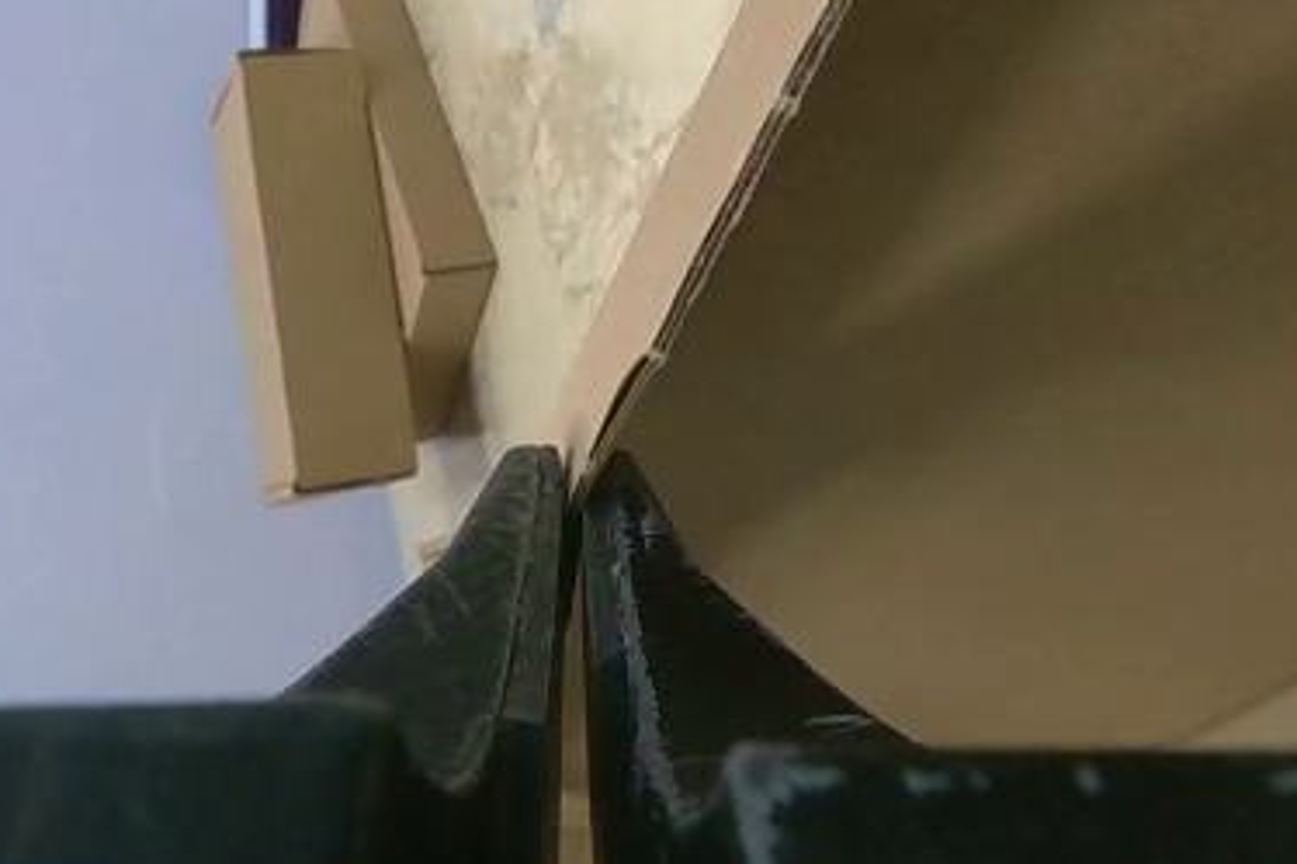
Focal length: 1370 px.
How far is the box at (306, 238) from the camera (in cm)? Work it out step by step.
Actual span ≈ 17.9 cm
Opposite edges: (281, 52), (341, 488)
Span in the image = √((341 − 281)² + (488 − 52)²) = 440 px
Depth = focal length × actual span ÷ span in the image = 1370 × 17.9 ÷ 440 = 55.7 cm
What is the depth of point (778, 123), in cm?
10.9
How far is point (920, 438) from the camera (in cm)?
15.1
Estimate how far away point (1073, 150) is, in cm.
12.1
